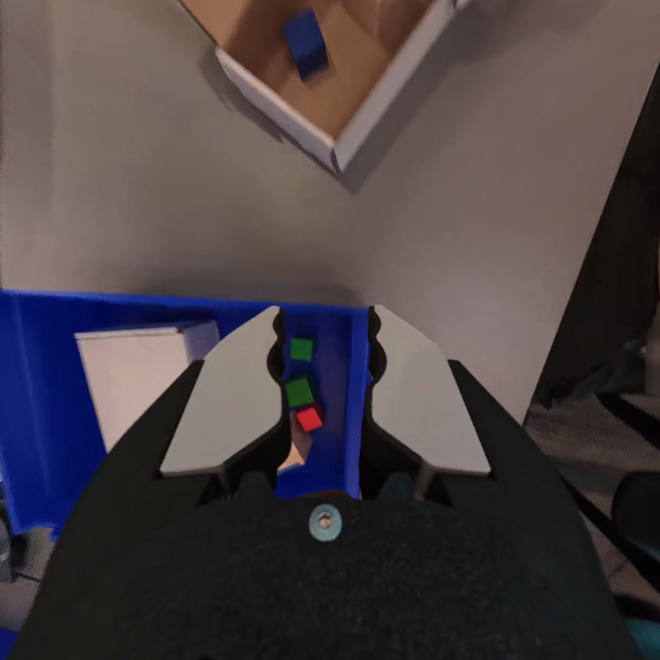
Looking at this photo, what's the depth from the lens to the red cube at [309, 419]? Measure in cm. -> 26.8
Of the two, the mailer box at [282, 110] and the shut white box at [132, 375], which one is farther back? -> shut white box
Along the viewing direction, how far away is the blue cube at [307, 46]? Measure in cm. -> 20.7
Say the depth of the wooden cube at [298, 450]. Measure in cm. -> 25.9
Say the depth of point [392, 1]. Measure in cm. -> 19.6
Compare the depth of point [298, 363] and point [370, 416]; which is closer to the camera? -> point [370, 416]
